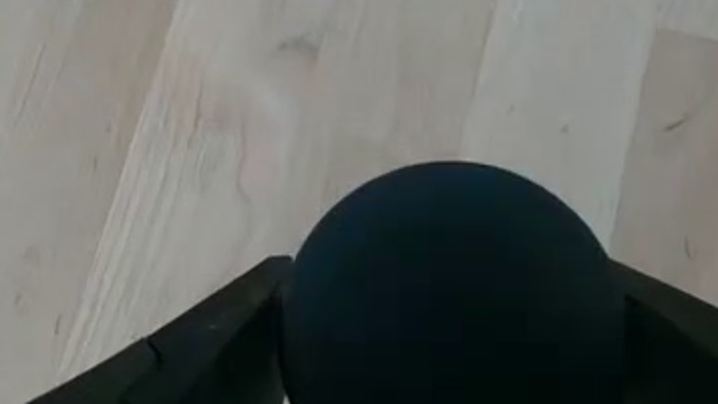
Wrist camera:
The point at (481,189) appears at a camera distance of 3.2 inches.
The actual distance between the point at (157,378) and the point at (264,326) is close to 0.8 inches.
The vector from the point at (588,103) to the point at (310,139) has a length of 3.0 inches.
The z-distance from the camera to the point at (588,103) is 6.9 inches.
